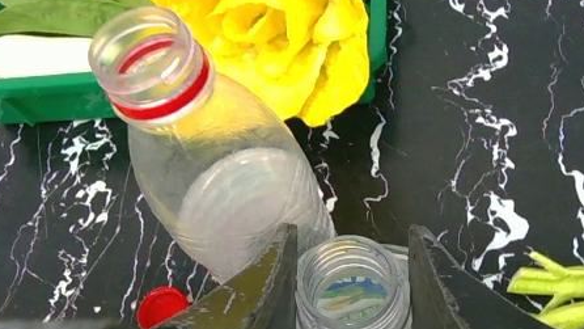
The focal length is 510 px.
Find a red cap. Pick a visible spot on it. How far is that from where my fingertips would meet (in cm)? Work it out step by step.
Where the fingertips would meet: pixel (359, 243), depth ≈ 14.9 cm
Red cap: pixel (164, 302), depth ≈ 34.1 cm
Forward = object depth − fingertip depth = 34.1 − 14.9 = 19.2 cm
Right of the fingertips ≈ -13.2 cm
Down from the fingertips ≈ 6.5 cm
Distance = √(forward² + right² + down²) = √(19.2² + (-13.2)² + 6.5²) = 24.2 cm
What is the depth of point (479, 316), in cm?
8.4
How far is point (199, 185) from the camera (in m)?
0.17
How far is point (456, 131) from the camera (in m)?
0.39
